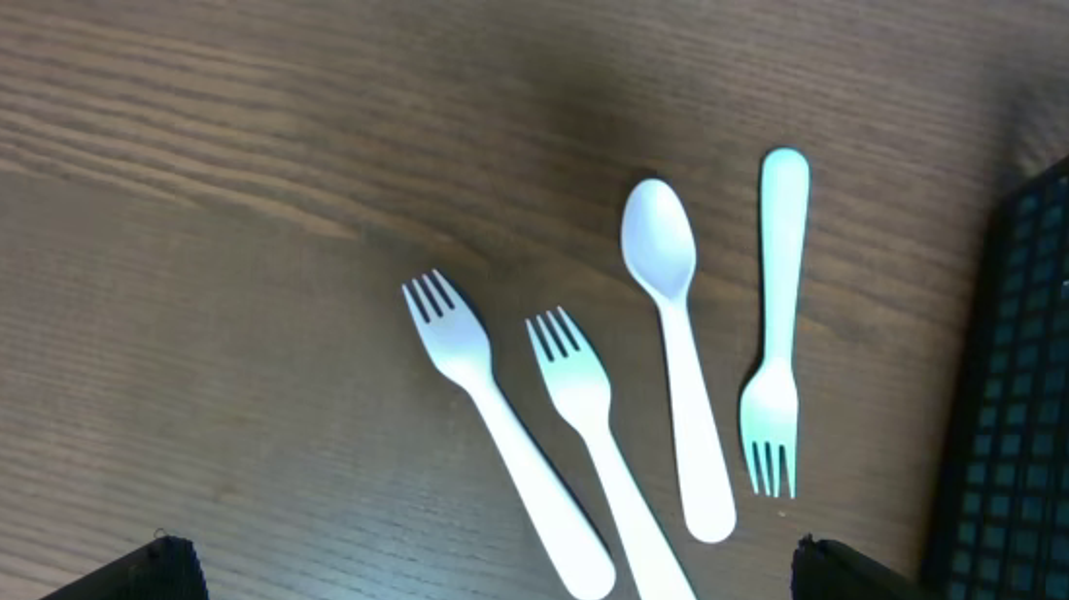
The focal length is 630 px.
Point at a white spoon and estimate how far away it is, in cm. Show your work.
Position in the image: (661, 253)
Edges: (644, 182), (723, 538)
Apparent span = √((723 - 644)² + (538 - 182)²) = 365 px
True span ≈ 16.1 cm
Distance from the camera = focal length × true span / apparent span = 630 × 16.1 / 365 = 27.8 cm
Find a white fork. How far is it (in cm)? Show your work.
Position in the image: (449, 329)
Edges: (420, 278), (599, 598)
Apparent span = √((599 - 420)² + (598 - 278)²) = 367 px
True span ≈ 16.0 cm
Distance from the camera = focal length × true span / apparent span = 630 × 16.0 / 367 = 27.5 cm
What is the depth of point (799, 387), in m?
0.284
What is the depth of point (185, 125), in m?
0.297
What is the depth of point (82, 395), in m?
0.277
